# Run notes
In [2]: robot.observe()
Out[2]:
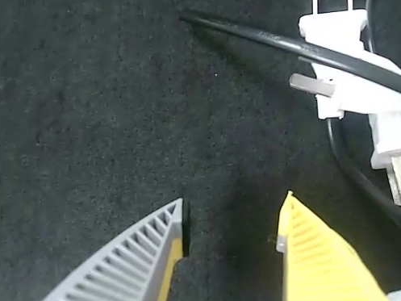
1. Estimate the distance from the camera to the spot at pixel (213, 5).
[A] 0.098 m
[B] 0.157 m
B
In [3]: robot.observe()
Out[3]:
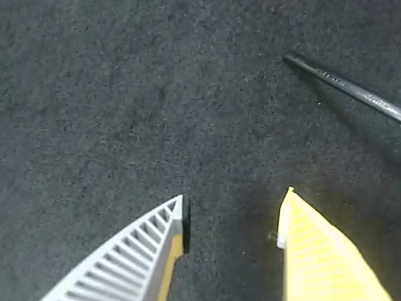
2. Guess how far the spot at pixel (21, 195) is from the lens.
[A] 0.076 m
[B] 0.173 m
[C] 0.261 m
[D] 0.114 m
B
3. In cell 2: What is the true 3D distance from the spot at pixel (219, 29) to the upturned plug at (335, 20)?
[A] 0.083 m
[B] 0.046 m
B
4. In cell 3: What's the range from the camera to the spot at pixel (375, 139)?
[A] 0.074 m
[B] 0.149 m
B
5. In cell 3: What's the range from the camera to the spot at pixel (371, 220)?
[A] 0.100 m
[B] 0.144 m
B
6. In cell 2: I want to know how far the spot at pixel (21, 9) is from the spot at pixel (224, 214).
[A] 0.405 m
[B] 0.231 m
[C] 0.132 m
C
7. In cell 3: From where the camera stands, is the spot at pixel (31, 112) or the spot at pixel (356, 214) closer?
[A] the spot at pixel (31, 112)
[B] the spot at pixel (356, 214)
B
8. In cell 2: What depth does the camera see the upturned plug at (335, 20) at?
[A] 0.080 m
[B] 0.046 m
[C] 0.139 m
C
